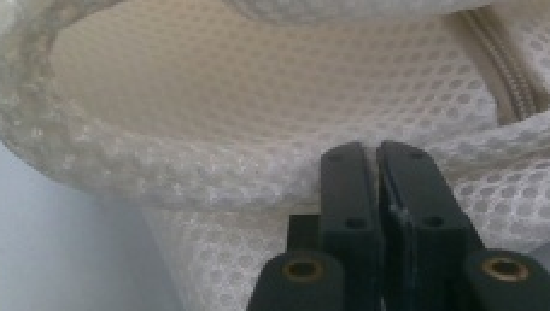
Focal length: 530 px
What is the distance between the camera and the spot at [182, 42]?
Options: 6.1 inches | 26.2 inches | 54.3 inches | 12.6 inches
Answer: 6.1 inches
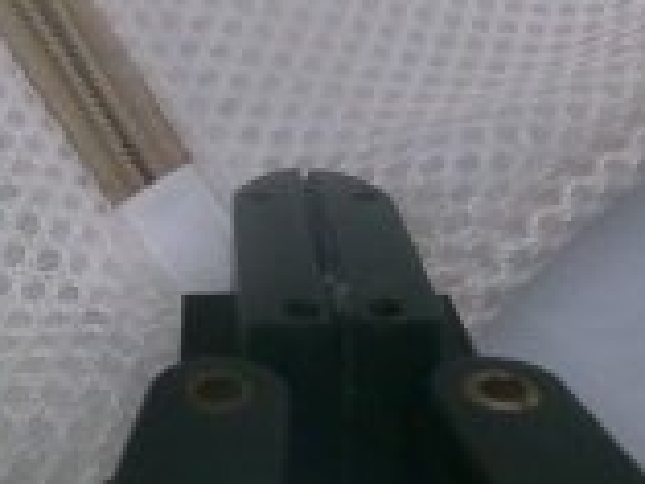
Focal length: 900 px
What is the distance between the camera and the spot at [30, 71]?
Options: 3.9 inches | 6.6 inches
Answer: 3.9 inches
